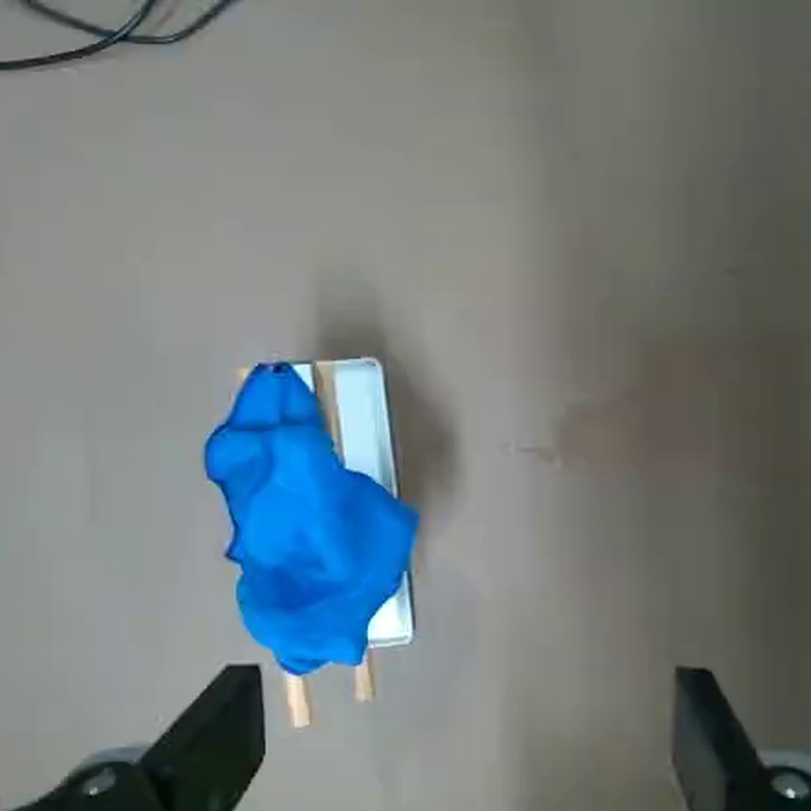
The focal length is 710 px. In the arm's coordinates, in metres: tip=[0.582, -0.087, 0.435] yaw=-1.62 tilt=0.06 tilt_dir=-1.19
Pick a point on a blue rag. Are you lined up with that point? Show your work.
Blue rag: at (321, 540)
Spot straight below the gripper: (478, 458)
Gap right in the image ≈ -0.096 m
Gap up in the image ≈ -0.032 m
Image right, in the arm's axes = (cos(yaw), sin(yaw)) = (cos(-1.62), sin(-1.62)) = (-0.049, -0.999)
Image up, in the arm's axes = (-sin(yaw), cos(yaw)) = (0.999, -0.049)
Move = gap right × image right + gap up × image up = -0.096 × (-0.049, -0.999) + (-0.032) × (0.999, -0.049) = (-0.027, 0.097) m
New position = tip + move = (0.582, -0.087) + (-0.027, 0.097) = (0.555, 0.010) m
Length of the move = √((-0.027)² + 0.097²) = 0.101 m
Lined up (within 0.02 m)? 0.101 ≥ 0.02, so no
